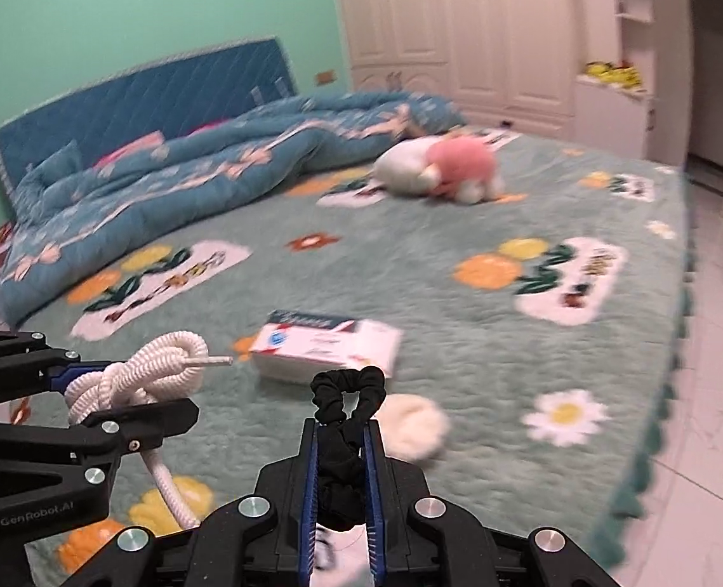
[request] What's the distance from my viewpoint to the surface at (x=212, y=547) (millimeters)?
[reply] 57 mm
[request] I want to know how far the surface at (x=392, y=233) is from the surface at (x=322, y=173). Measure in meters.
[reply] 0.506 m
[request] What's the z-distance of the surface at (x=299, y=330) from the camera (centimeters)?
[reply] 38.9 cm
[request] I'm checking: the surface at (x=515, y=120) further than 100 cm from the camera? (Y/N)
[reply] Y
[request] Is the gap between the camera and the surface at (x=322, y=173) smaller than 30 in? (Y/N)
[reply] N
